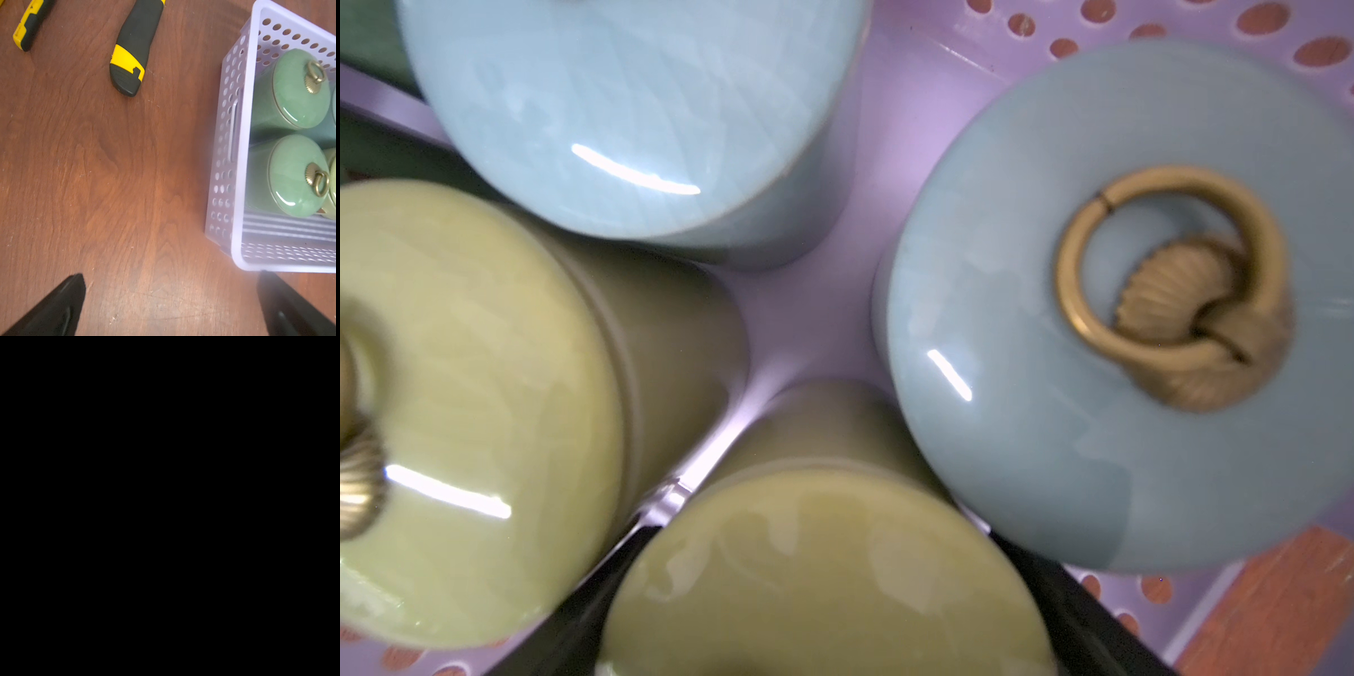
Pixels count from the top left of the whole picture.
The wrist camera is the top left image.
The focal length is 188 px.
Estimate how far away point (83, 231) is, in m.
0.204
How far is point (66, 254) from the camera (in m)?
0.197
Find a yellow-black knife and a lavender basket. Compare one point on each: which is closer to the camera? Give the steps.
Yellow-black knife: at (135, 50), depth ~ 21.5 cm
Lavender basket: at (237, 145), depth ~ 18.0 cm
Depths: 18.0 < 21.5
Closer: lavender basket
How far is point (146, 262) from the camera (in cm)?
22.2
